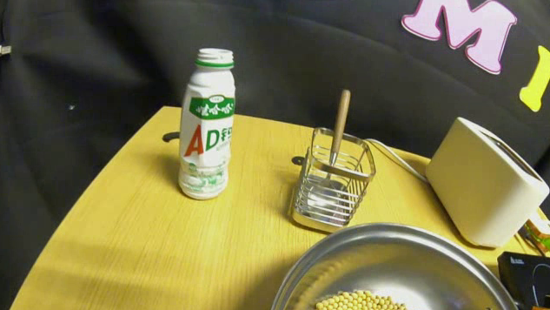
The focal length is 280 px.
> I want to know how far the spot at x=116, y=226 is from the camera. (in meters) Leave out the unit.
0.26
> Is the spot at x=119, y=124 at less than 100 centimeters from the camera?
Yes.
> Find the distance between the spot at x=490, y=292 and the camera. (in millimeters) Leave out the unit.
194
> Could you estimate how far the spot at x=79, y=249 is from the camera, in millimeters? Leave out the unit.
219
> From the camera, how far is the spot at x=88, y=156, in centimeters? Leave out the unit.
61
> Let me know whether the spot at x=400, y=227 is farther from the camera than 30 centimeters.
No.
